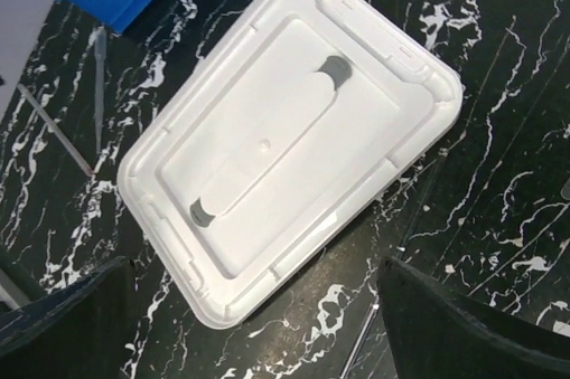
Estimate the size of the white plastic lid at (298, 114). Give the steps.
Real size ≈ 29.3 cm
Edge pixels: (159, 254), (390, 23)
Size in the image = sqrt((390 - 159)^2 + (254 - 23)^2) = 327 px
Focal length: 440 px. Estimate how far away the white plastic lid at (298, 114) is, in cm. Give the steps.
Depth = focal length * real size / size in the image = 440 * 29.3 / 327 = 39.4 cm
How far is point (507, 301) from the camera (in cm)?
30.4
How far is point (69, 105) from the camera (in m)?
0.547
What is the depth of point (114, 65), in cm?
51.7
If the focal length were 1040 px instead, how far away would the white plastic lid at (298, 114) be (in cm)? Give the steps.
Depth = focal length * real size / size in the image = 1040 * 29.3 / 327 = 93.2 cm
